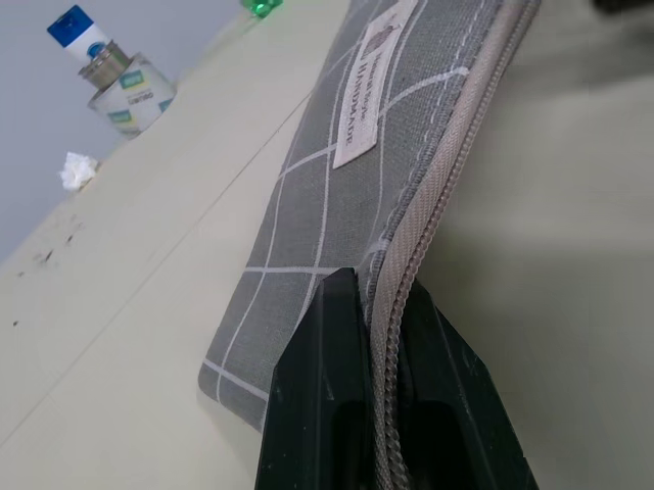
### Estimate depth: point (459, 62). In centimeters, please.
Approx. 9 cm

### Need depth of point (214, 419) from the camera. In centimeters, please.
Approx. 15 cm

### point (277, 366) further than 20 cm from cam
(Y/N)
N

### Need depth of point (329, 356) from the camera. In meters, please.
Approx. 0.06 m

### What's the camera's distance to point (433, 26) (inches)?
Approx. 4 in

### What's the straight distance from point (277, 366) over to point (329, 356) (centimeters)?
Approx. 1 cm

